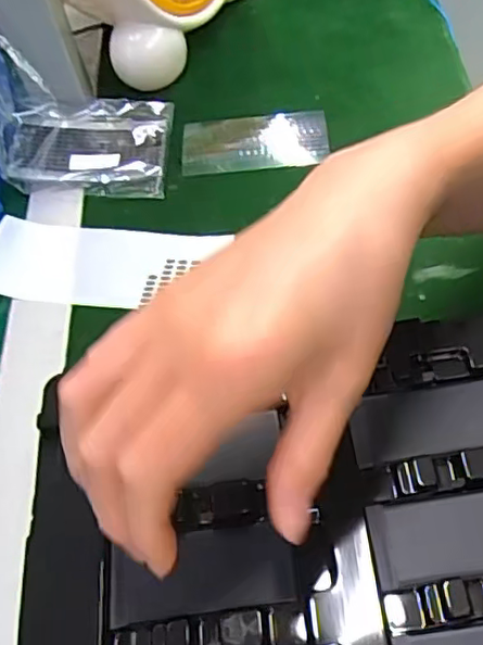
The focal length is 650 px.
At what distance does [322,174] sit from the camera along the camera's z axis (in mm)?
253

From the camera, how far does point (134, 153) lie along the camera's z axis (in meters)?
0.505

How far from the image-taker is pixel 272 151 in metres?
0.501

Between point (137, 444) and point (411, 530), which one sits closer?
point (137, 444)

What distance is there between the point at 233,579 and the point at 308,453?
0.085 meters

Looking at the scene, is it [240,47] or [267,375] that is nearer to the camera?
[267,375]

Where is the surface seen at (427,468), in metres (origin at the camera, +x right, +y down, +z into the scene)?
(0.082, 0.065, 0.279)

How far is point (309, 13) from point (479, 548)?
49.9cm

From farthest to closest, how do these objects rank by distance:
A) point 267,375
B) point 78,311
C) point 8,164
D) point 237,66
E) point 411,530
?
point 237,66, point 8,164, point 78,311, point 411,530, point 267,375

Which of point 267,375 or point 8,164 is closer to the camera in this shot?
point 267,375

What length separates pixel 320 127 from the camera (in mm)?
506

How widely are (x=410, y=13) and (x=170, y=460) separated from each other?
0.518 m

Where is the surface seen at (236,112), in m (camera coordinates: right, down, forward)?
(-0.003, -0.161, 0.525)

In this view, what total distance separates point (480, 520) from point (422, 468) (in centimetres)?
3.3

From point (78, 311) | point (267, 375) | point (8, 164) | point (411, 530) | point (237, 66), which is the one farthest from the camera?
point (237, 66)

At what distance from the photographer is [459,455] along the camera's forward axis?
28.3 cm

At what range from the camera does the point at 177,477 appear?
0.200 m

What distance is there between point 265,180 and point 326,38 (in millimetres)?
176

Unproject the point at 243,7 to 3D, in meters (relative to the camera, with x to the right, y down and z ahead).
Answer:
(0.004, -0.278, 0.613)

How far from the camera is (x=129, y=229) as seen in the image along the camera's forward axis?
0.462 meters

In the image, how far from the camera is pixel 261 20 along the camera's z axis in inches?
23.26

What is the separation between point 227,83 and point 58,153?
0.149 metres

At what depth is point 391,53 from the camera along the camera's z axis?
557mm
